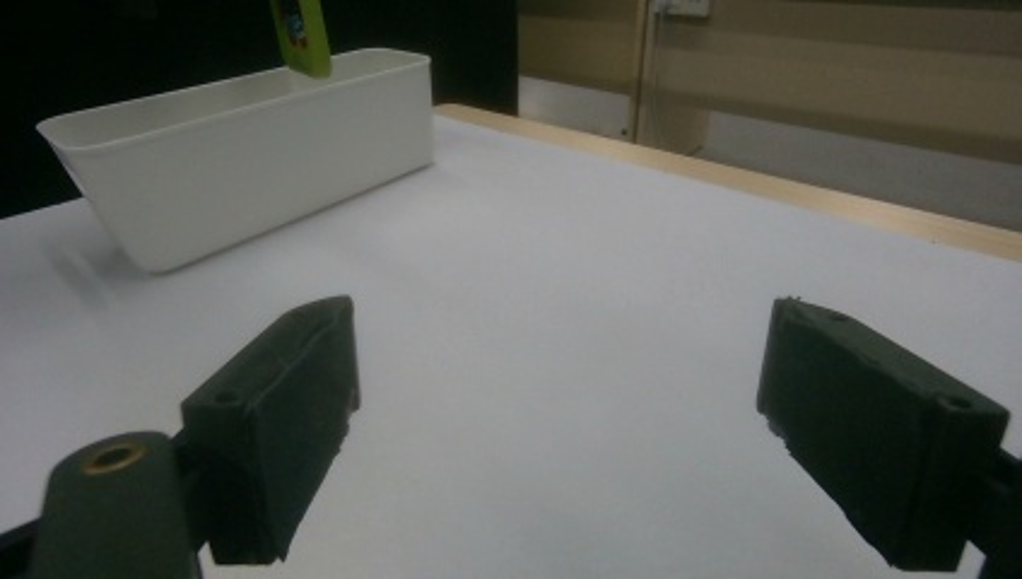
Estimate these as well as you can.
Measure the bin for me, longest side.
25.5 cm
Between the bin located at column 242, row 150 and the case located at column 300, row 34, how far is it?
10.3 cm
